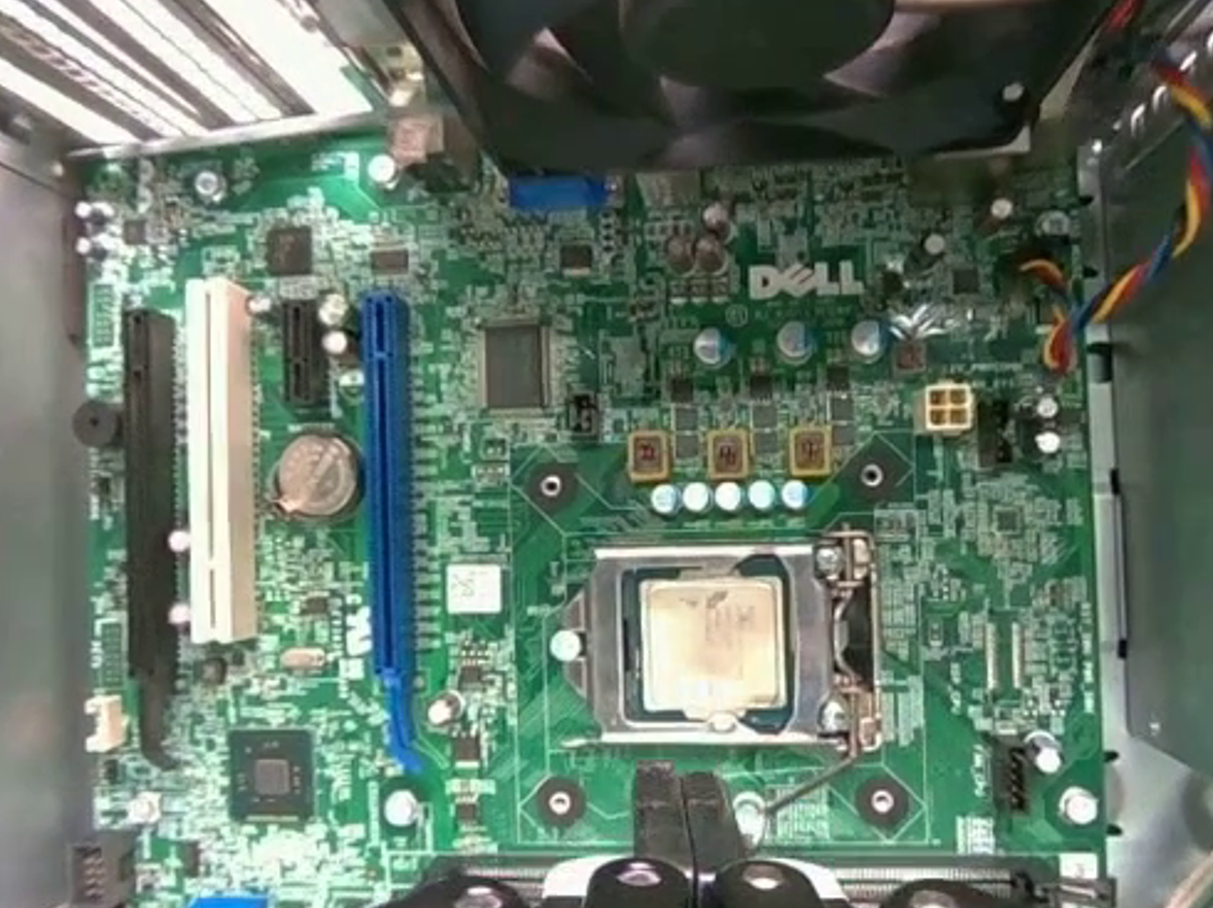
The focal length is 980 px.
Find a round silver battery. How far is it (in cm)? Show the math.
Pixel: (315, 473)
Endpoints: (315, 431), (315, 520)
Apparent size = 520 - 431 = 89 px
Real size ≈ 2.2 cm
Depth = focal length * real size / apparent size = 980 * 2.2 / 89 = 24.2 cm
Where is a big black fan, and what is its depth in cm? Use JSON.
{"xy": [711, 11], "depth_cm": 12.8}
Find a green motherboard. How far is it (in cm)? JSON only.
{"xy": [587, 261], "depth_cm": 23.6}
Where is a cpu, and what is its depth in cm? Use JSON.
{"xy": [711, 646], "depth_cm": 22.6}
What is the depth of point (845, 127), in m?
0.177
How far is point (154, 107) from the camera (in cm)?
22.1
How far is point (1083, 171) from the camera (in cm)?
23.3
